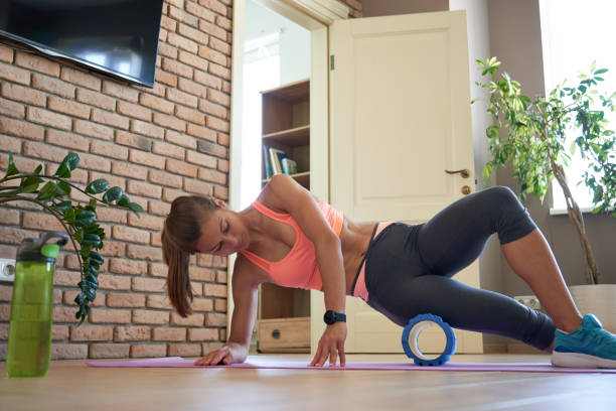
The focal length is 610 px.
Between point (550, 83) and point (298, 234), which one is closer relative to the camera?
point (298, 234)

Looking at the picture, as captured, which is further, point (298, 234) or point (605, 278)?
point (605, 278)

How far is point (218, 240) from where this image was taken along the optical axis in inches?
67.6

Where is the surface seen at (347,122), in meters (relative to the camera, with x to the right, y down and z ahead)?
(0.26, -0.54, 3.93)

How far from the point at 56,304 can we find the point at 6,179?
696 mm

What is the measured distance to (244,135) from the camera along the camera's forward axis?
5.73 metres

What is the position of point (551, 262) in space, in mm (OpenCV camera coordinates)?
(639, 150, 1601)

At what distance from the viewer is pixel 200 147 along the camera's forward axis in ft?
10.6

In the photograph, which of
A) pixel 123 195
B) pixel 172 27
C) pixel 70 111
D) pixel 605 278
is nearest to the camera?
pixel 123 195

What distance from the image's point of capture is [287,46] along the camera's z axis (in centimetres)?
560

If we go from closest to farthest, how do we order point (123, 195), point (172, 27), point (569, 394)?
1. point (569, 394)
2. point (123, 195)
3. point (172, 27)

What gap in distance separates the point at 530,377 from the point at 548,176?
2.88 metres

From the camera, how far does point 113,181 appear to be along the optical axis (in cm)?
279

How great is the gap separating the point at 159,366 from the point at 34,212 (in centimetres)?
112

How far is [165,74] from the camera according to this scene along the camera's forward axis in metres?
3.12

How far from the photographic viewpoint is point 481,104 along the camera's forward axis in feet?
14.0

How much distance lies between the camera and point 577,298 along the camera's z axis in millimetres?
3258

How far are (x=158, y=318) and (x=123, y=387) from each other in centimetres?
203

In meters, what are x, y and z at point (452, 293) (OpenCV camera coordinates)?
(0.40, 0.24, 1.69)

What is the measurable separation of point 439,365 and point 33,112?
75.4 inches

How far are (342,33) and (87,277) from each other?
257cm

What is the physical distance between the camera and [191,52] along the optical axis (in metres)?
3.27
